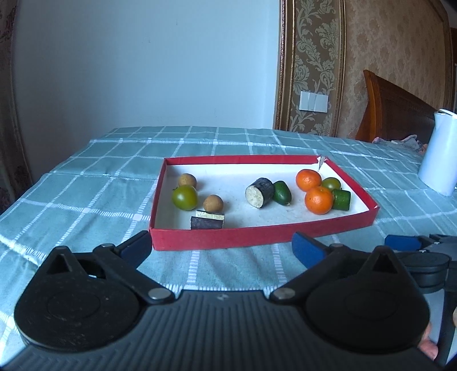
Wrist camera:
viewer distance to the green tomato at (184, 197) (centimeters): 26.8
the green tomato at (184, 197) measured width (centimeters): 3.3
